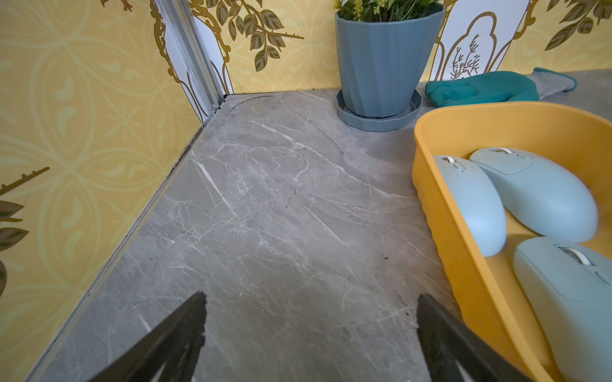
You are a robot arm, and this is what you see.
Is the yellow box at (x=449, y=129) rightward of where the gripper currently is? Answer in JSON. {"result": true}
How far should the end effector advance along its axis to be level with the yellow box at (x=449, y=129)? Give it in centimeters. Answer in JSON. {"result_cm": 16.8}
